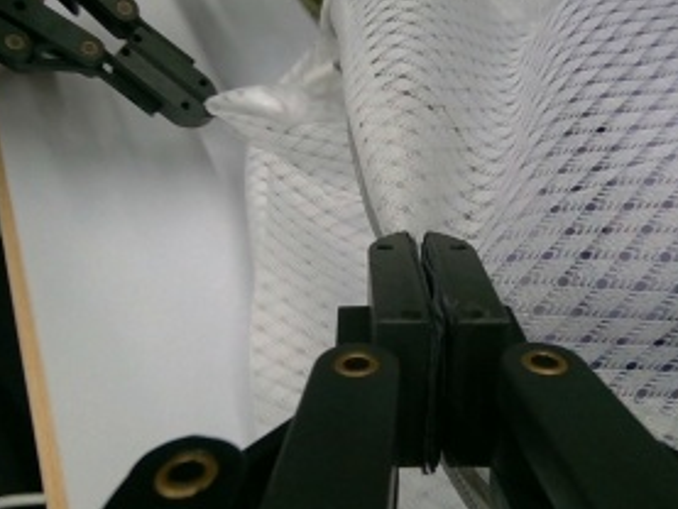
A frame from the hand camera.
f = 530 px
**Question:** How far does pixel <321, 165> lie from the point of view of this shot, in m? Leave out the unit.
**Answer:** 0.215

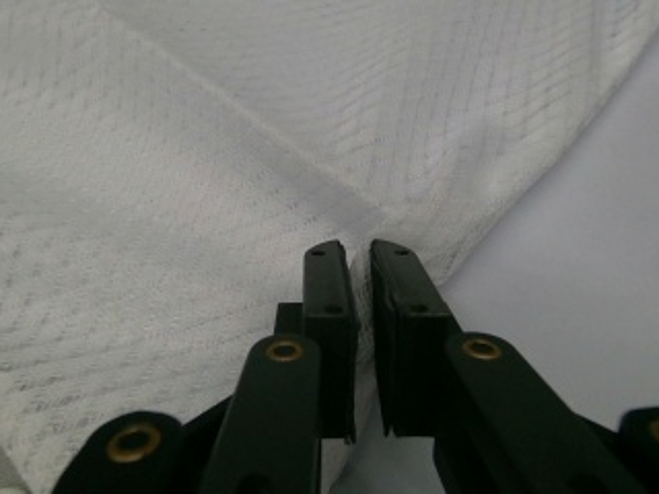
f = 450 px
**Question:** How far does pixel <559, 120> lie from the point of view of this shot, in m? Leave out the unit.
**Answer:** 0.153

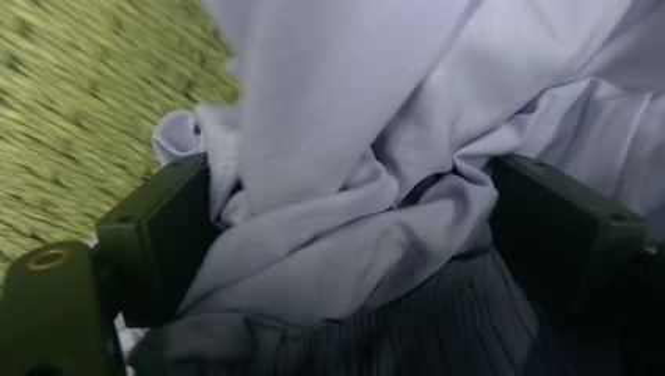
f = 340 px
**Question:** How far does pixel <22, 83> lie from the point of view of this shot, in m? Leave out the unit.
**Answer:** 0.120

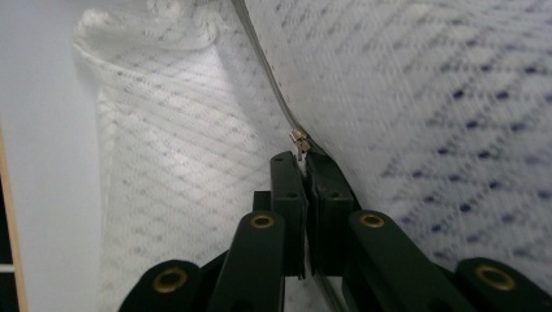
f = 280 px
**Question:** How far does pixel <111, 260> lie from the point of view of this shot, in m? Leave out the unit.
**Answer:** 0.109

